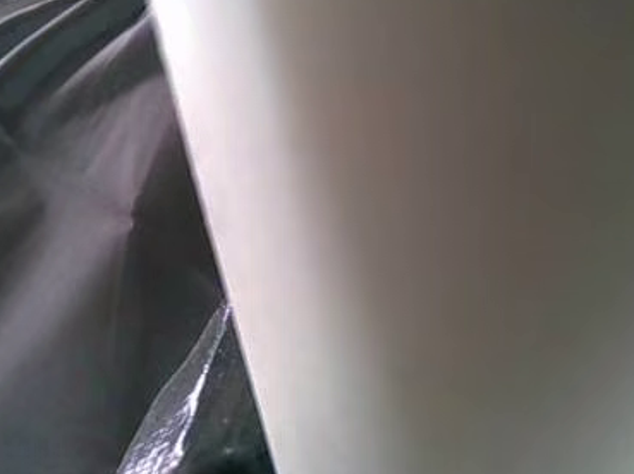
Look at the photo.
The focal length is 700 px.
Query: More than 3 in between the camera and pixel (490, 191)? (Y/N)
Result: N
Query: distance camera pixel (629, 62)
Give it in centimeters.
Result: 4.2 cm
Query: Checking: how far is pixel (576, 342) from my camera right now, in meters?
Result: 0.054 m
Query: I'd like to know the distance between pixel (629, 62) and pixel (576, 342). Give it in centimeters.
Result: 2.3 cm
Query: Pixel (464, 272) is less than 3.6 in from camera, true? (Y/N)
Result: Y
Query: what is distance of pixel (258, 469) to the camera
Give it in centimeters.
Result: 6.3 cm
